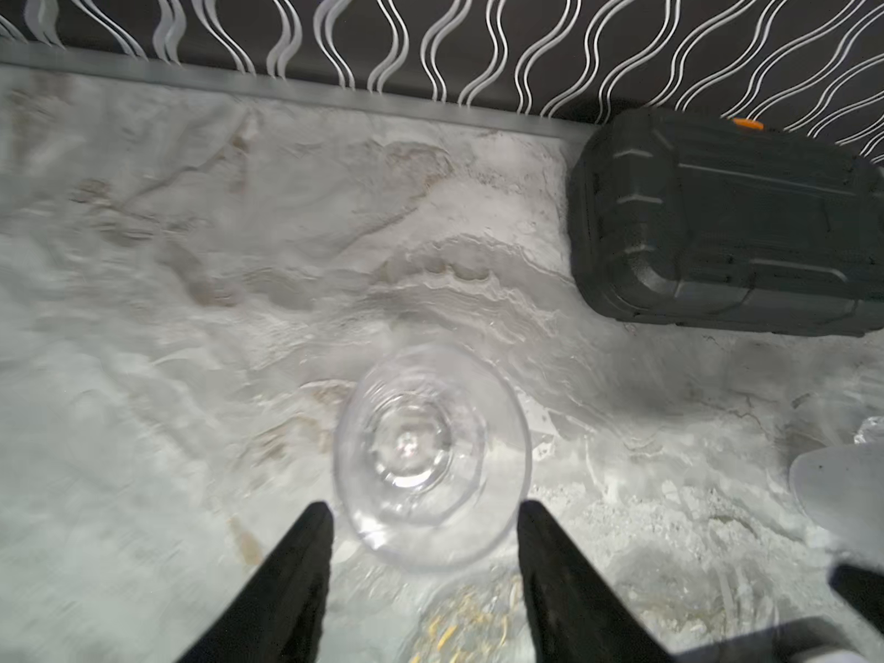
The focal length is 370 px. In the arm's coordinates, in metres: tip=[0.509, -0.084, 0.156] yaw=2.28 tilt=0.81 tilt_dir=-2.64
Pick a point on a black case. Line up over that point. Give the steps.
Black case: at (732, 226)
Going straight down, the gripper lands at: (380, 478)
Gap right in the image ≈ 0.219 m
Gap up in the image ≈ 0.144 m
Image right, in the arm's axes = (cos(yaw), sin(yaw)) = (cos(2.28), sin(2.28)) = (-0.651, 0.759)
Image up, in the arm's axes = (-sin(yaw), cos(yaw)) = (-0.759, -0.651)
Move = gap right · image right + gap up · image up = 0.219 · (-0.651, 0.759) + 0.144 · (-0.759, -0.651) = (-0.252, 0.072) m
New position = tip + move = (0.509, -0.084) + (-0.252, 0.072) = (0.257, -0.012) m
Distance to move = √((-0.252)² + 0.072²) = 0.262 m
Lined up before the move (within 0.02 m)? 0.262 ≥ 0.02, so no
